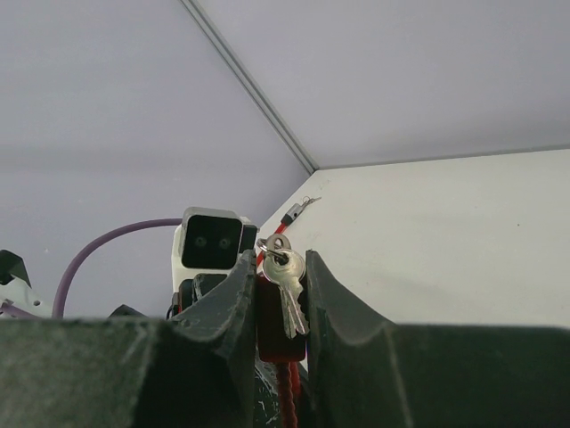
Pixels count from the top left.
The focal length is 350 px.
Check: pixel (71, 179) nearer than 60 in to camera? Yes
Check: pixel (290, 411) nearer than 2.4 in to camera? No
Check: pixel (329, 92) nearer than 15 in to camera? No
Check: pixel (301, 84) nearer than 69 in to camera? Yes
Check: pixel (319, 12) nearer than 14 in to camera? No
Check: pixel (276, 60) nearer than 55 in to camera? Yes
